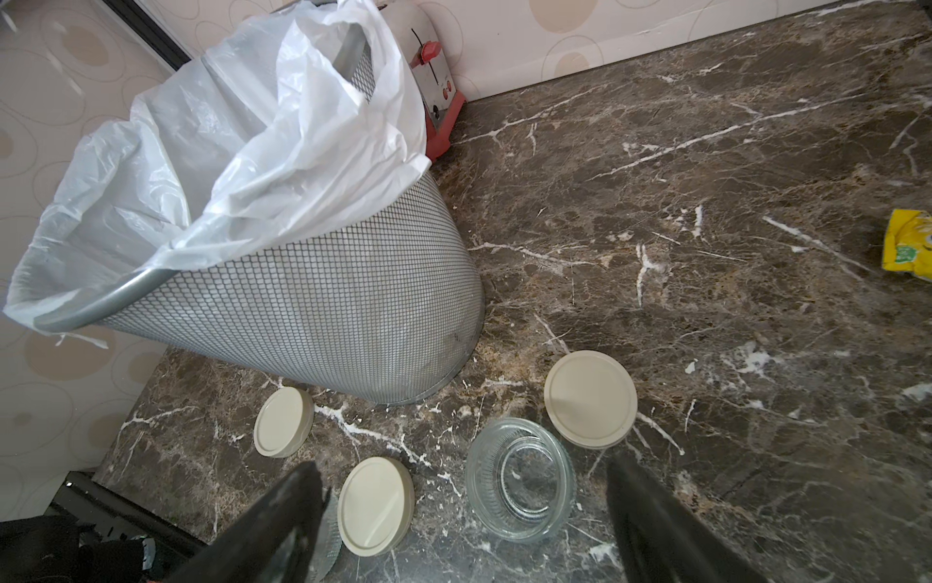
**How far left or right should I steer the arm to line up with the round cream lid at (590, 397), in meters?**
right 0.111

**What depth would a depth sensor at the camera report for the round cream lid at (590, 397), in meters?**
0.293

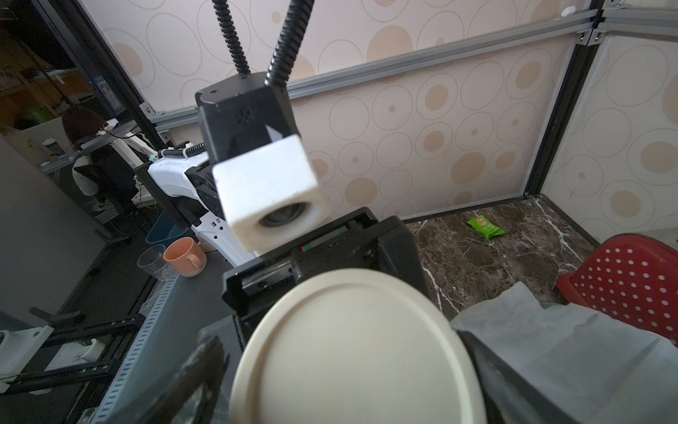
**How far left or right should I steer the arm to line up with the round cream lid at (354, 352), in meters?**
right 0.005

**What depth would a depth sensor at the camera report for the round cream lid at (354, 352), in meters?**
0.076

